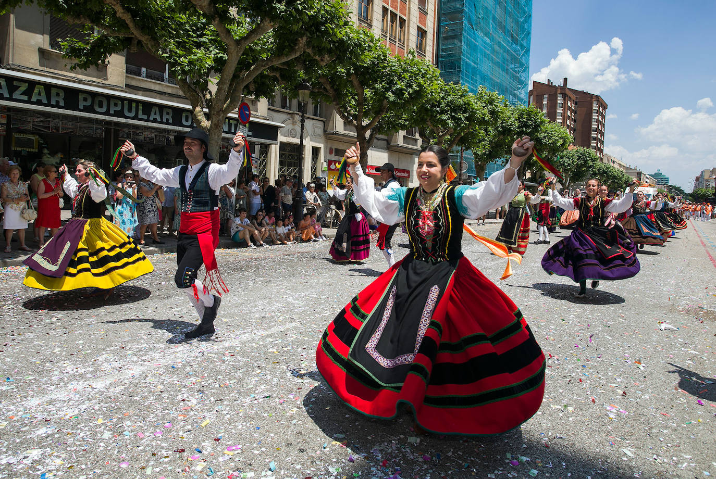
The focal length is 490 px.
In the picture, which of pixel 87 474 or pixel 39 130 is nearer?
pixel 87 474

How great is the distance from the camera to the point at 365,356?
2.94m

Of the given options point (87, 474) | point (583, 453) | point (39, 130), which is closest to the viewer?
point (87, 474)

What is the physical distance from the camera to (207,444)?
2.83 metres

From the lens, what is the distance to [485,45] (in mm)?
45156

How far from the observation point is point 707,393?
4.00 meters

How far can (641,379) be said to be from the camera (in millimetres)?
4227

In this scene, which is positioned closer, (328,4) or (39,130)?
(328,4)

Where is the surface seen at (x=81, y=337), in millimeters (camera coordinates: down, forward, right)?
(929, 4656, -2633)

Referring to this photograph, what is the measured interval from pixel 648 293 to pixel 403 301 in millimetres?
7030

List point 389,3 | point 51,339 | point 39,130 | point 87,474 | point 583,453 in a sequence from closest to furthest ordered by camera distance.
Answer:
1. point 87,474
2. point 583,453
3. point 51,339
4. point 39,130
5. point 389,3

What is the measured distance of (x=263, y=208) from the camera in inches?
590

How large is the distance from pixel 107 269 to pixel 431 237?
4.38 meters

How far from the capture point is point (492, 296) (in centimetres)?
310

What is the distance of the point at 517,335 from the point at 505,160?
44897mm

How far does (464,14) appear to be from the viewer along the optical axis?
134ft

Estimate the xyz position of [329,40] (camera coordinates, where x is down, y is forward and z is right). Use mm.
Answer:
(-4889, 12016, -697)

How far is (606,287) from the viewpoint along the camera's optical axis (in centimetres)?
873

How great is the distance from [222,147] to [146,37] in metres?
8.80

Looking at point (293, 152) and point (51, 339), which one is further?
point (293, 152)

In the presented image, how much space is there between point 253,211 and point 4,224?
5.95 meters

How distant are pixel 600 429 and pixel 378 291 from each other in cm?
174

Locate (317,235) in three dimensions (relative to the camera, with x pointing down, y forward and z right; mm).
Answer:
(-134, 14844, -1224)
